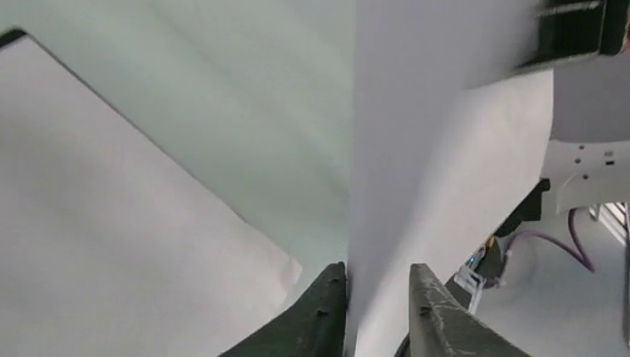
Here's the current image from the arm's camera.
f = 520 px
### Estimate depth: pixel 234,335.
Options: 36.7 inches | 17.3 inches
17.3 inches

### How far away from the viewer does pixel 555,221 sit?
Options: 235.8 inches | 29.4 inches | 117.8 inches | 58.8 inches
29.4 inches

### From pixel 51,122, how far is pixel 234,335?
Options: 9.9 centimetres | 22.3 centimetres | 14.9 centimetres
22.3 centimetres

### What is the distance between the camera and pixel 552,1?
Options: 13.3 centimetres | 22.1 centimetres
22.1 centimetres

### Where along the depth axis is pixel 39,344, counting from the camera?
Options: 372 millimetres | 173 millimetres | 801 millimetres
372 millimetres

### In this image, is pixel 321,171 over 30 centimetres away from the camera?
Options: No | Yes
Yes

